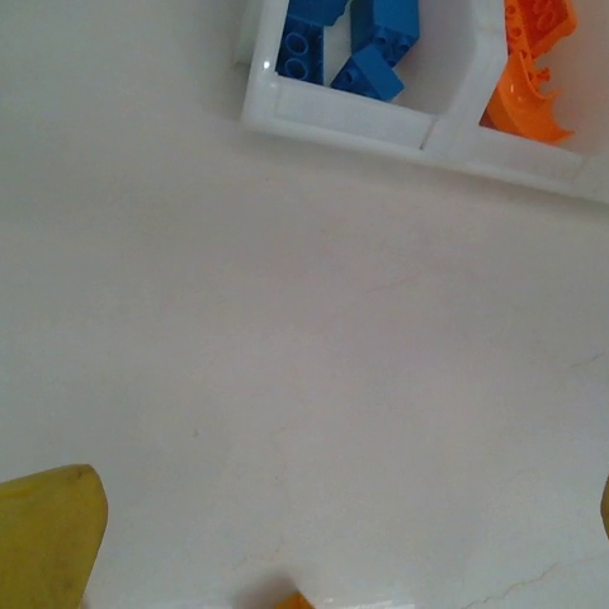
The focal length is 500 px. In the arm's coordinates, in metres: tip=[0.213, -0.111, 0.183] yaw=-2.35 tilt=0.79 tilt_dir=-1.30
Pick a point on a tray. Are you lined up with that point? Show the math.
Tray: at (344, 121)
Where the gripper would land if lowered vertically: (197, 443)
Offset right in the image: about 0.061 m
Offset up in the image: about 0.166 m
Image right, in the arm's axes = (cos(yaw), sin(yaw)) = (cos(-2.35), sin(-2.35)) = (-0.703, -0.711)
Image up, in the arm's axes = (-sin(yaw), cos(yaw)) = (0.711, -0.703)
Move = offset right * image right + offset up * image up = 0.061 * (-0.703, -0.711) + 0.166 * (0.711, -0.703) = (0.075, -0.160) m
Target = tip + move = (0.213, -0.111) + (0.075, -0.160) = (0.288, -0.271) m
Distance to move = sqrt(0.075^2 + (-0.160)^2) = 0.177 m
Lined up (within 0.02 m)? 0.177 >= 0.02, so no
